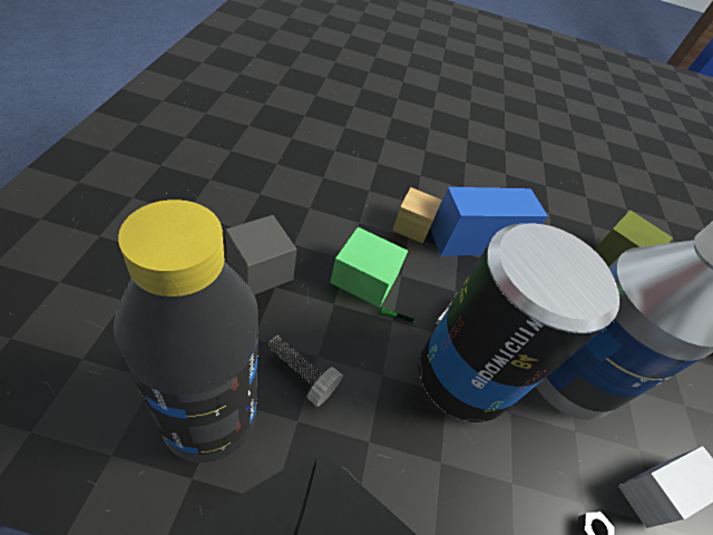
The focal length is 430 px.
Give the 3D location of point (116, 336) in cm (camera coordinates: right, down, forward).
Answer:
(-8.8, 2.5, 15.9)

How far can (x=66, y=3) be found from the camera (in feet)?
6.169

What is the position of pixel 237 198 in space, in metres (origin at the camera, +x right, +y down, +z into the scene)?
(-0.101, -0.058, 0.368)

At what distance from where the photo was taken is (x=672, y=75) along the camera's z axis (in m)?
0.740

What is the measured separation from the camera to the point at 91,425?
0.784 ft

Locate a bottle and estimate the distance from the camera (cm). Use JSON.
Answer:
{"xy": [188, 330], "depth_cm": 14.7}

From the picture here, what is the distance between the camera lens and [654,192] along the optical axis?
1.626 feet

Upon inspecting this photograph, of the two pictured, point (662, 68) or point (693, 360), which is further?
point (662, 68)

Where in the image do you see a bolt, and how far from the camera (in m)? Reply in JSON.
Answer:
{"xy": [300, 365], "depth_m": 0.266}

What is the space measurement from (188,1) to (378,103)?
83.24 inches

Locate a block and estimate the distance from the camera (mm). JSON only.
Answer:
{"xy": [261, 253], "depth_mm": 290}

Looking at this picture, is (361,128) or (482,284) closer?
(482,284)

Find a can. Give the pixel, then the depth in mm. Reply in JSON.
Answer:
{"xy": [516, 320], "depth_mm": 197}

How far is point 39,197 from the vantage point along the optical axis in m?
0.330

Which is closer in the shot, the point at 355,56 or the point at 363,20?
the point at 355,56

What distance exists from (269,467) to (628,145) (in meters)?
0.571

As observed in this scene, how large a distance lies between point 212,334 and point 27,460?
157 millimetres

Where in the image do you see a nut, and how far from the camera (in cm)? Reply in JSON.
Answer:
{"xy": [597, 521], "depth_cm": 25.1}

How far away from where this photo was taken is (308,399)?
0.270m

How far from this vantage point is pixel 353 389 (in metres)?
0.280

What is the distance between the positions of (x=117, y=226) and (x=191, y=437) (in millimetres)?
194

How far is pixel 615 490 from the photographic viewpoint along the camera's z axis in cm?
27.0
